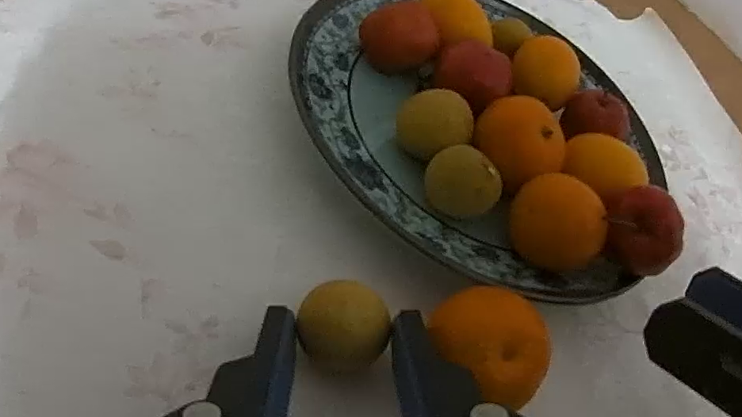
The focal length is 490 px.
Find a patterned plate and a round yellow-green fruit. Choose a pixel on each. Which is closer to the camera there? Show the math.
Patterned plate: at (347, 105), depth ≈ 18.0 cm
Round yellow-green fruit: at (342, 319), depth ≈ 11.5 cm
Compare the depths: 11.5 < 18.0
Answer: round yellow-green fruit
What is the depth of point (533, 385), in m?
0.11
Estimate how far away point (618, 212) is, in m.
0.14
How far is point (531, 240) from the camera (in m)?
0.14
